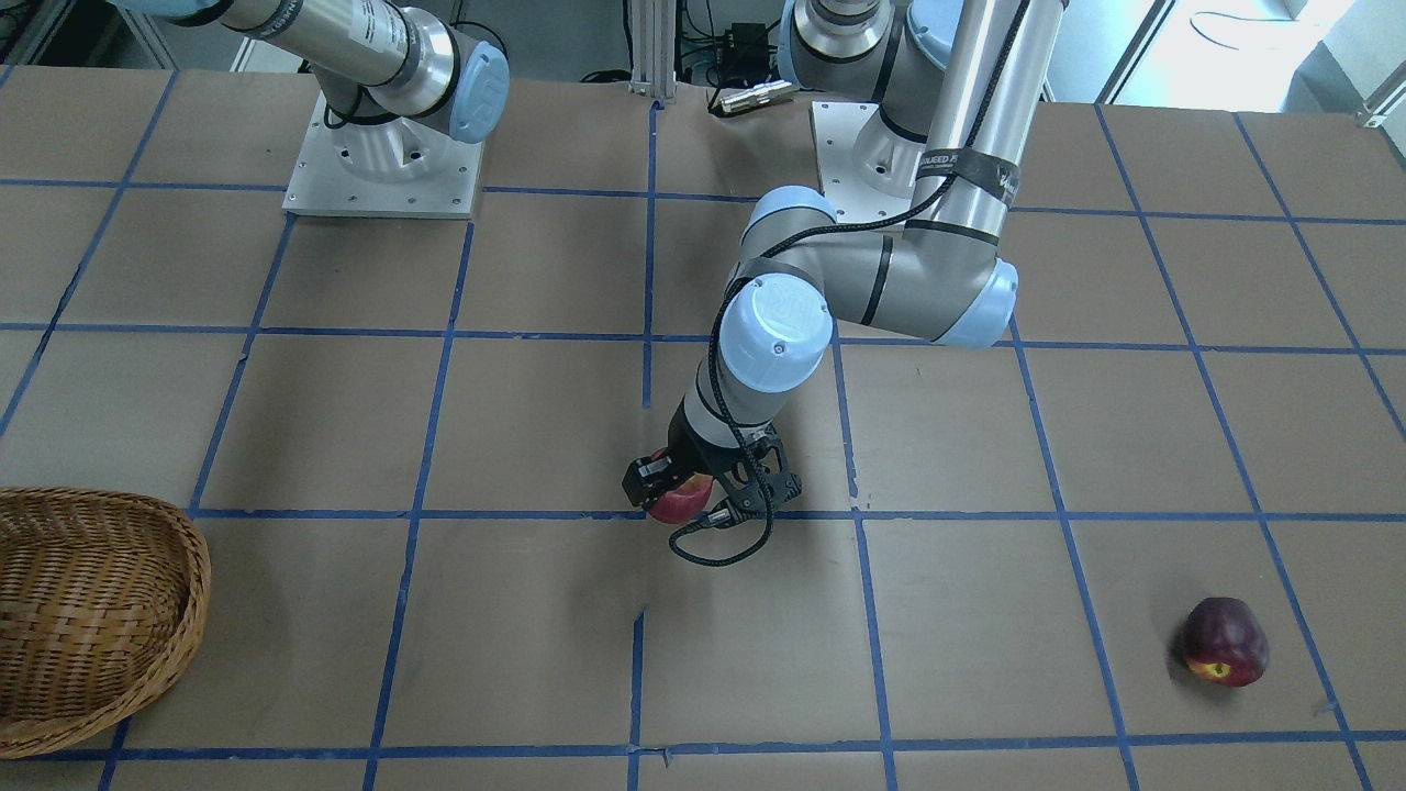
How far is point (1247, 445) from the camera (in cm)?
93.7
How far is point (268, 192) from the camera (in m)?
1.06
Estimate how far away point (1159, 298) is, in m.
1.04
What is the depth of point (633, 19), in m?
1.11
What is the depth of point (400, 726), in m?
0.73
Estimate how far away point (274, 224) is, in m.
1.04
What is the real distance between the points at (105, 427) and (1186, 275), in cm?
138.4
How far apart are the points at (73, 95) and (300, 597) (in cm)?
91.1
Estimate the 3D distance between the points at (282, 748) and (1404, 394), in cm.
136.5
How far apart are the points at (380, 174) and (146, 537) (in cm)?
54.2
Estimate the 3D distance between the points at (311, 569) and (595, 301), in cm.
45.2
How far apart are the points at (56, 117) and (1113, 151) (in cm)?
157.3
